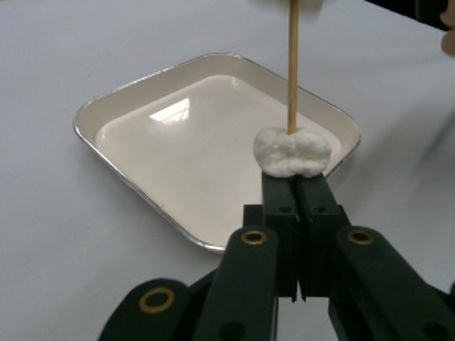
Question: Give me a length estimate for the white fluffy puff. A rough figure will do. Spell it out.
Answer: twenty-five millimetres

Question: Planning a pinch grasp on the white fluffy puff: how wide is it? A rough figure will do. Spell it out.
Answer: thirteen millimetres

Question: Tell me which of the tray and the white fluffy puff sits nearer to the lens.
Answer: the white fluffy puff

